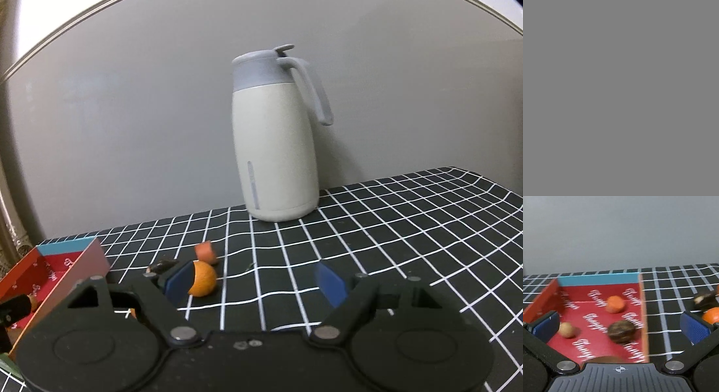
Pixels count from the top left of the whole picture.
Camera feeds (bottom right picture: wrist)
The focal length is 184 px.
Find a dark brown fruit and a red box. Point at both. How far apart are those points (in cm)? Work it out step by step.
Dark brown fruit: at (622, 331), depth ≈ 22.8 cm
Red box: at (581, 319), depth ≈ 30.2 cm
Difference across the image ≈ 6.9 cm
Depth difference = 30.2 - 22.8 = 7.4 cm
Straight-line distance = √(difference across the image² + depth difference²) = √(6.9² + 7.4²) = 10.1 cm
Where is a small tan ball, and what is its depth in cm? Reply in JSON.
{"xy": [566, 329], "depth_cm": 24.9}
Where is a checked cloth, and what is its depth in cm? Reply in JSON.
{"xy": [669, 284], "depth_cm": 39.6}
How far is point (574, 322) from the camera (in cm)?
29.6
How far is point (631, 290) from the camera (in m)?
0.342
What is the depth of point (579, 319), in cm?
30.5
